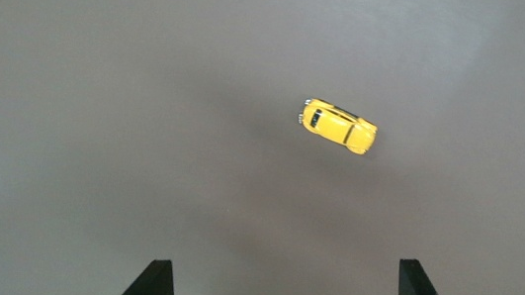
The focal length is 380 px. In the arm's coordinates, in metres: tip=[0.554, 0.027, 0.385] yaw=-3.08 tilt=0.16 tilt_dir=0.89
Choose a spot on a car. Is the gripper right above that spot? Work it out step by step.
Car: pixel (320, 117)
Spot straight below the gripper: (333, 111)
Gap right in the image ≈ -0.016 m
Gap up in the image ≈ -0.007 m
Image right, in the arm's axes = (cos(yaw), sin(yaw)) = (cos(-3.08), sin(-3.08)) = (-0.998, -0.062)
Image up, in the arm's axes = (-sin(yaw), cos(yaw)) = (0.062, -0.998)
Move = gap right × image right + gap up × image up = -0.016 × (-0.998, -0.062) + (-0.007) × (0.062, -0.998) = (0.016, 0.008) m
New position = tip + move = (0.554, 0.027) + (0.016, 0.008) = (0.570, 0.035) m
Length of the move = √(0.016² + 0.008²) = 0.018 m
Lined up (within 0.02 m)? 0.018 < 0.02, so yes
